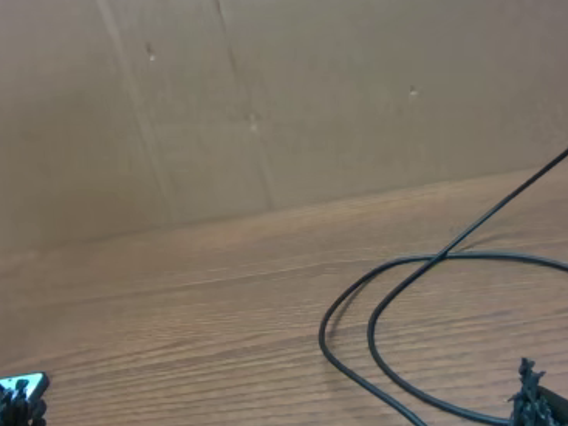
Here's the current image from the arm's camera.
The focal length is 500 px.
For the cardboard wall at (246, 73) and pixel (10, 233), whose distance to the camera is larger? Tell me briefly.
Pixel (10, 233) sits farther back.
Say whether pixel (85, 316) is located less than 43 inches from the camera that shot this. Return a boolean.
True
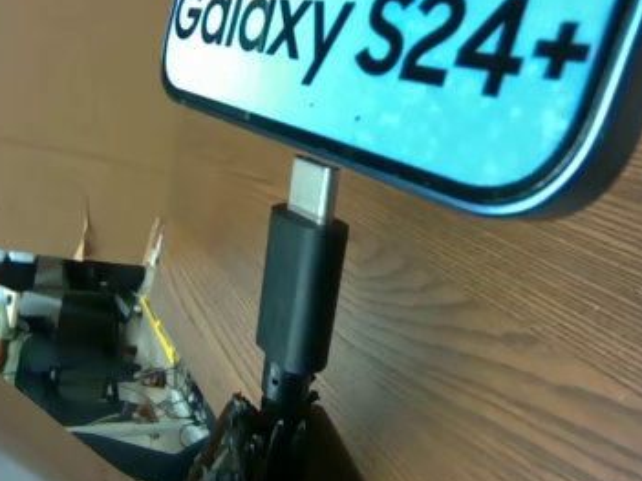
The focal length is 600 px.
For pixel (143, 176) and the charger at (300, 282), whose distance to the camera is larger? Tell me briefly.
Pixel (143, 176) sits farther back.
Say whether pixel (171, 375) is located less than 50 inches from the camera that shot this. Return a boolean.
False
